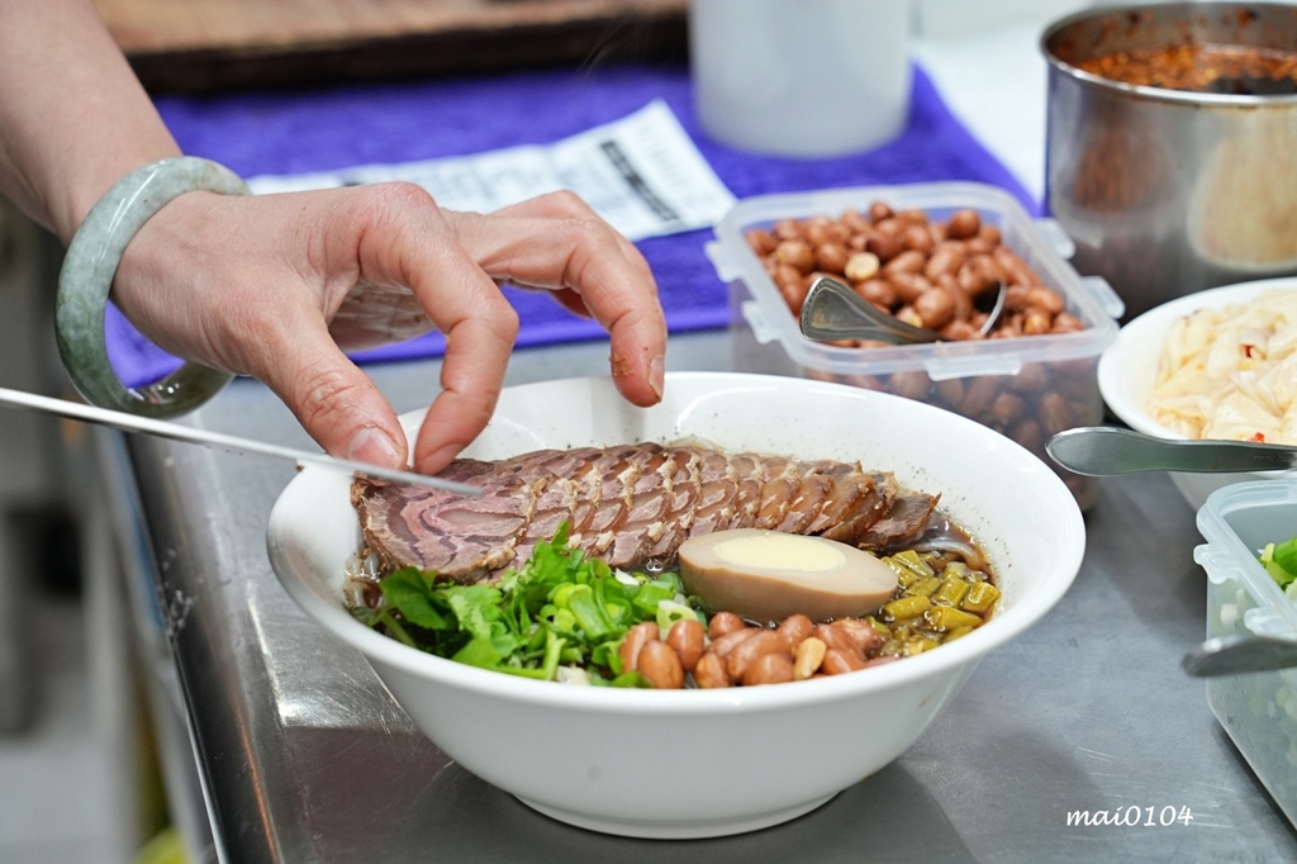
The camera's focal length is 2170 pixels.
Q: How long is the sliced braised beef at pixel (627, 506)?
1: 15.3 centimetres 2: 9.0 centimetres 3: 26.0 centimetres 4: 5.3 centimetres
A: 1
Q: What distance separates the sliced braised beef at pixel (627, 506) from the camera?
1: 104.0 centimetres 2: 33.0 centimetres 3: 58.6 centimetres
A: 3
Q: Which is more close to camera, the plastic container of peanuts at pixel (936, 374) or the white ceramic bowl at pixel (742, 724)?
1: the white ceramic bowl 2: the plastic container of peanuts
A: 1
